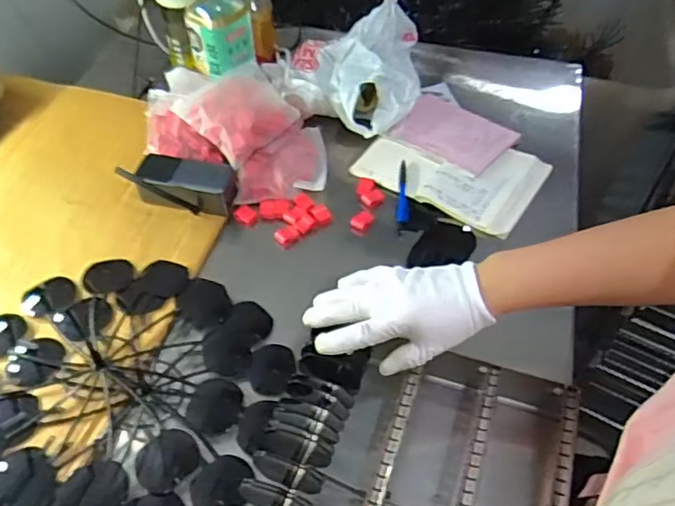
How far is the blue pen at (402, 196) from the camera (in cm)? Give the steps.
Edges: (402, 160), (402, 230)
Actual span across the view ~ 9.9 cm
Span in pixels = 230 - 160 = 70 px
Focal length ~ 590 px
Depth = focal length * actual span / span in pixels = 590 * 9.9 / 70 = 83.4 cm
